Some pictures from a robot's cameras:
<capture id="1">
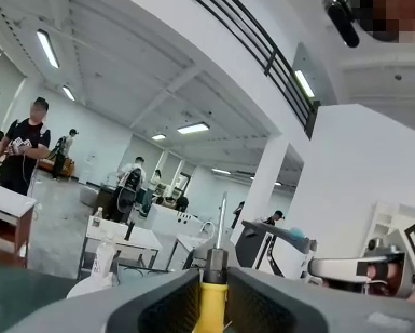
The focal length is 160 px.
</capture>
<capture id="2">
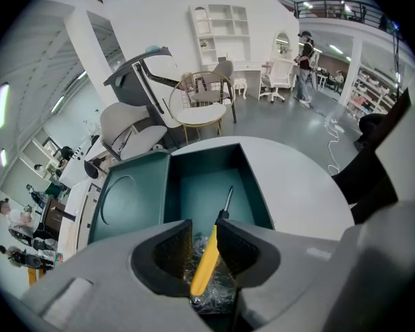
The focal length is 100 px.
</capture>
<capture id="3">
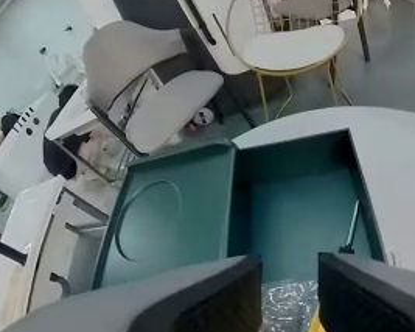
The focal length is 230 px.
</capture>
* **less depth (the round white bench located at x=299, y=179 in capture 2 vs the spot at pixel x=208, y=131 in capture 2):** The round white bench located at x=299, y=179 in capture 2.
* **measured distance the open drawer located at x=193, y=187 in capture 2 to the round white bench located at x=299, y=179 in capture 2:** 20 centimetres.
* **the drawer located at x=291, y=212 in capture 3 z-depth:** 23 centimetres.
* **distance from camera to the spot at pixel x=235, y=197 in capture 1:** 660 centimetres.
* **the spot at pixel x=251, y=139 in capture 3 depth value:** 33 centimetres.
